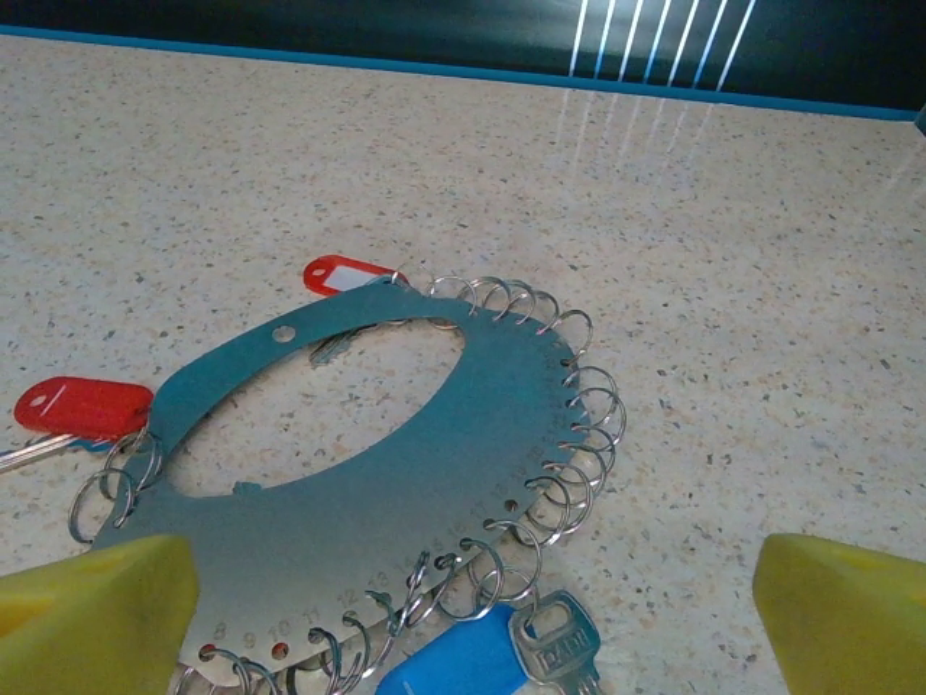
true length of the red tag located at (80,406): 4.7 centimetres
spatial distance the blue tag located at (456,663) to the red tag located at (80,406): 15.3 centimetres
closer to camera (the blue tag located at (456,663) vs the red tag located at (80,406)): the blue tag
